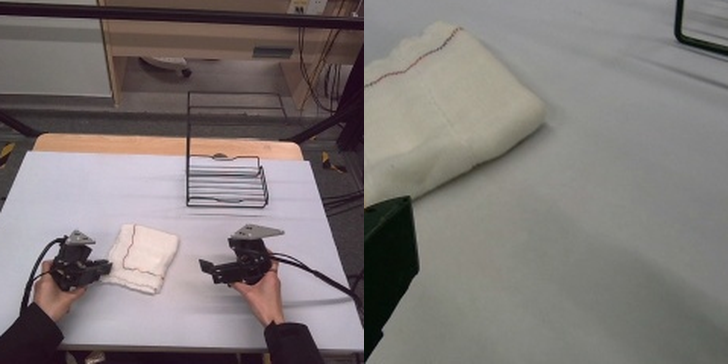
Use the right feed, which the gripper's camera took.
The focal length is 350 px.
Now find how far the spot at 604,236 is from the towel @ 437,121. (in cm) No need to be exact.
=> Approximately 11 centimetres.
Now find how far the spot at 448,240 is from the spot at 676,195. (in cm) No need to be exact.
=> Approximately 11 centimetres.
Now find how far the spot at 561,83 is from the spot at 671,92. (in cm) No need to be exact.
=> Approximately 6 centimetres.
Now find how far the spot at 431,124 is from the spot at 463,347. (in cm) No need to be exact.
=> Approximately 11 centimetres.
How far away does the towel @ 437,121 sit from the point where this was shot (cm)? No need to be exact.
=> The towel @ 437,121 sits about 18 centimetres away.
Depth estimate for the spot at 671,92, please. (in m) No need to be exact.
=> Around 0.19 metres.
